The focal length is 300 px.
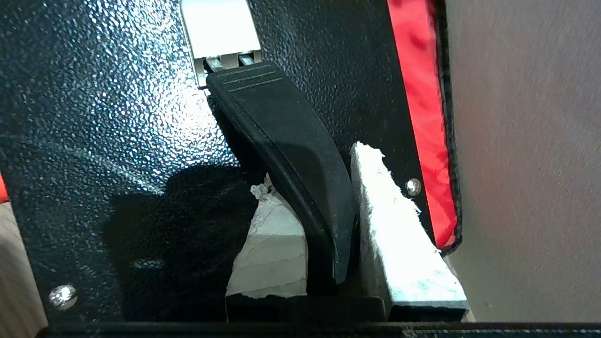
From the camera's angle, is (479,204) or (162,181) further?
(479,204)

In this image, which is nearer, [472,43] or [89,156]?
[89,156]

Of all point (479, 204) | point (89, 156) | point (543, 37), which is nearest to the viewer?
point (89, 156)

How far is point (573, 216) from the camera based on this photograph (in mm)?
263

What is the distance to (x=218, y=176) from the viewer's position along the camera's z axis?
0.429ft

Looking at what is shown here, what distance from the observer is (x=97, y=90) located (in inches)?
4.57

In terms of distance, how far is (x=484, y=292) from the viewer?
1.285 feet

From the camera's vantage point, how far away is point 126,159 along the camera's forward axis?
12.1 cm

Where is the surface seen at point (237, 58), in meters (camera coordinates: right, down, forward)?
(-0.027, -0.046, 0.123)

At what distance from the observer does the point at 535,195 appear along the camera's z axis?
0.286 meters

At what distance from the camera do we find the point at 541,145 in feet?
0.863

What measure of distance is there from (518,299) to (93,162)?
433mm

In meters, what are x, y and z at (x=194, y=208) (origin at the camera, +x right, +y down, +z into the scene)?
(-0.046, 0.016, 0.129)

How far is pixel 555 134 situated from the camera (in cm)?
25.0

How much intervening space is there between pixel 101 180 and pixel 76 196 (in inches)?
0.41

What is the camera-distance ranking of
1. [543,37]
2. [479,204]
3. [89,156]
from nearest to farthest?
[89,156]
[543,37]
[479,204]

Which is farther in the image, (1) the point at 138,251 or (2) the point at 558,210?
(2) the point at 558,210

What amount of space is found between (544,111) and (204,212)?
0.281 meters

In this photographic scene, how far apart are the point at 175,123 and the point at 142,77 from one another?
22mm

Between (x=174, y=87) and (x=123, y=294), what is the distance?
85 mm

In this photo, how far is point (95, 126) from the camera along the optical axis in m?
0.116

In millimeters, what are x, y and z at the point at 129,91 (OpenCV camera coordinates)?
(-69, -32, 120)
